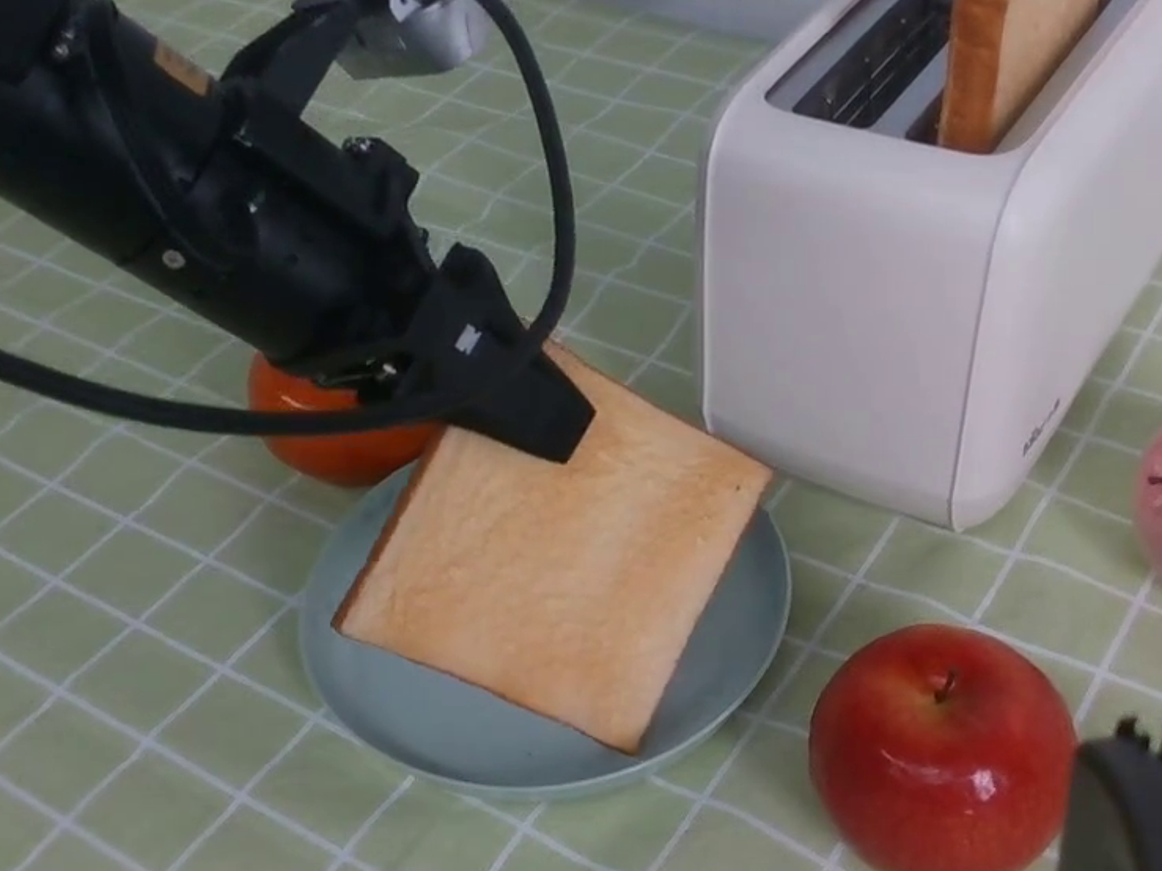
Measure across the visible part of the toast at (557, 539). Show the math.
Real size ≈ 10.9 cm
Endpoints: (483, 690), (630, 392)
Size in pixels = √((630 - 483)² + (690 - 392)²) = 332 px
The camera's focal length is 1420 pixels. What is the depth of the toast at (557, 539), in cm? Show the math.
Distance from the camera = focal length · real size / size in pixels = 1420 · 10.9 / 332 = 46.6 cm
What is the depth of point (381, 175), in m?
0.397
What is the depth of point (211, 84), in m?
0.374
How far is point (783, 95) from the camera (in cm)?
50.1
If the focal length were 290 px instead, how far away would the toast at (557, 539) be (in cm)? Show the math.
Distance from the camera = focal length · real size / size in pixels = 290 · 10.9 / 332 = 9.5 cm
